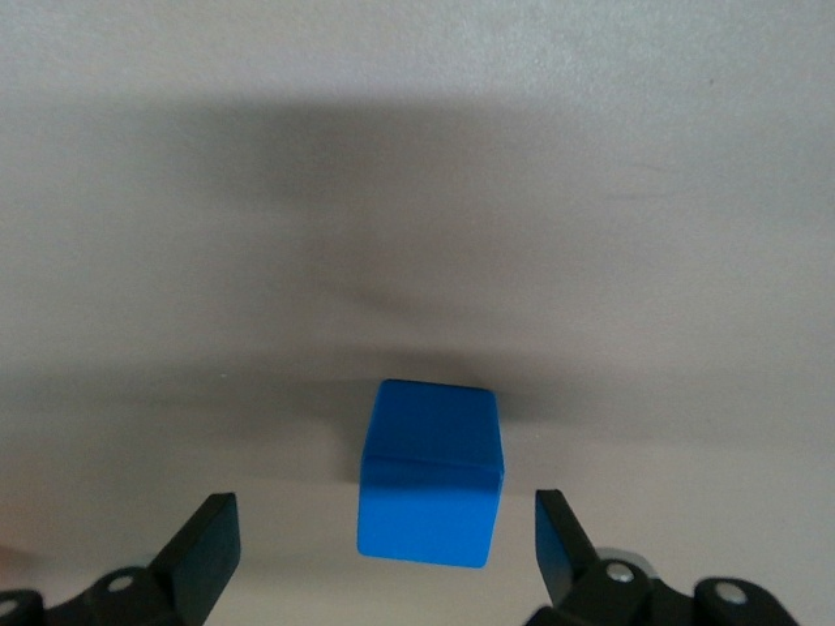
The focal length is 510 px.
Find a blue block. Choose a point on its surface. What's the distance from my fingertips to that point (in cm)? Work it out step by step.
Where the fingertips would meet: pixel (387, 498), depth ≈ 16.4 cm
Blue block: pixel (433, 463), depth ≈ 16.6 cm
Forward = object depth - fingertip depth = 16.6 - 16.4 = 0.2 cm
Right of the fingertips ≈ 1.5 cm
Down from the fingertips ≈ -1.1 cm
Distance = sqrt(forward^2 + right^2 + down^2) = sqrt(0.2^2 + 1.5^2 + (-1.1)^2) = 1.9 cm
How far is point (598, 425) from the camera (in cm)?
21.3
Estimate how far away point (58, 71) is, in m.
0.17
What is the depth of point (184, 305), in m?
0.20
